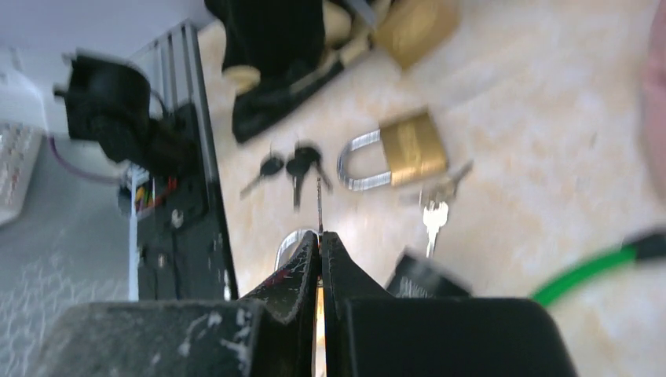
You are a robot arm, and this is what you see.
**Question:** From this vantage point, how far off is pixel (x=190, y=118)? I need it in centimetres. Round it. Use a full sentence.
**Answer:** The distance from the camera to pixel (x=190, y=118) is 47 centimetres.

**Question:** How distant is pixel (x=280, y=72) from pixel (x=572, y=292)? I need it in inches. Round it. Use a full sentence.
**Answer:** A string stretched from pixel (x=572, y=292) to pixel (x=280, y=72) would measure 14 inches.

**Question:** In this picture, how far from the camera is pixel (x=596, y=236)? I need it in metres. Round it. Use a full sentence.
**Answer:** In this image, the depth of pixel (x=596, y=236) is roughly 0.24 metres.

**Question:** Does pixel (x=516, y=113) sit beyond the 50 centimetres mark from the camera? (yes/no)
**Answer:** No

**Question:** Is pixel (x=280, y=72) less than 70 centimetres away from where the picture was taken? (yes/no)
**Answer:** Yes

